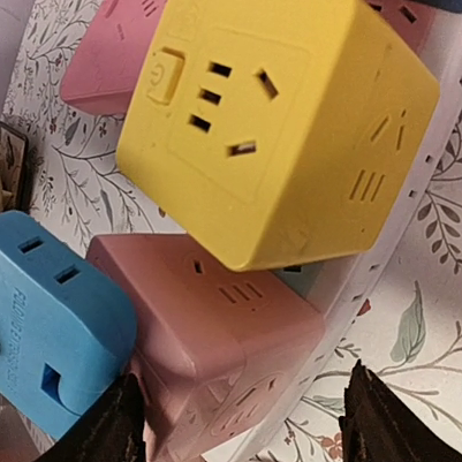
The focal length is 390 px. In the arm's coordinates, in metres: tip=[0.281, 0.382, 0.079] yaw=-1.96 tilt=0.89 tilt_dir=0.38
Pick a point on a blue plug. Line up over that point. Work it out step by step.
Blue plug: pixel (42, 320)
Going straight down, the gripper lands at: (244, 392)
Error right in the image ≈ -0.027 m
Error up in the image ≈ 0.020 m
Image right, in the arm's axes = (cos(yaw), sin(yaw)) = (cos(-1.96), sin(-1.96)) = (-0.379, -0.925)
Image up, in the arm's axes = (-sin(yaw), cos(yaw)) = (0.925, -0.379)
Move = error right * image right + error up * image up = -0.027 * (-0.379, -0.925) + 0.020 * (0.925, -0.379) = (0.029, 0.017) m
New position = tip + move = (0.281, 0.382) + (0.029, 0.017) = (0.310, 0.399) m
Distance to move = sqrt(0.029^2 + 0.017^2) = 0.034 m
Already lined up (within 0.02 m)? 0.034 >= 0.02, so no
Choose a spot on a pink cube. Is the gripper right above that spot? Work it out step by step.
Pink cube: pixel (214, 343)
Going straight down, the gripper lands at: (244, 392)
Error right in the image ≈ -0.004 m
Error up in the image ≈ 0.015 m
Image right, in the arm's axes = (cos(yaw), sin(yaw)) = (cos(-1.96), sin(-1.96)) = (-0.379, -0.925)
Image up, in the arm's axes = (-sin(yaw), cos(yaw)) = (0.925, -0.379)
Move = error right * image right + error up * image up = -0.004 * (-0.379, -0.925) + 0.015 * (0.925, -0.379) = (0.015, -0.002) m
New position = tip + move = (0.281, 0.382) + (0.015, -0.002) = (0.296, 0.380) m
Distance to move = sqrt(0.015^2 + (-0.002)^2) = 0.015 m
Lined up (within 0.02 m)? 0.015 < 0.02, so yes
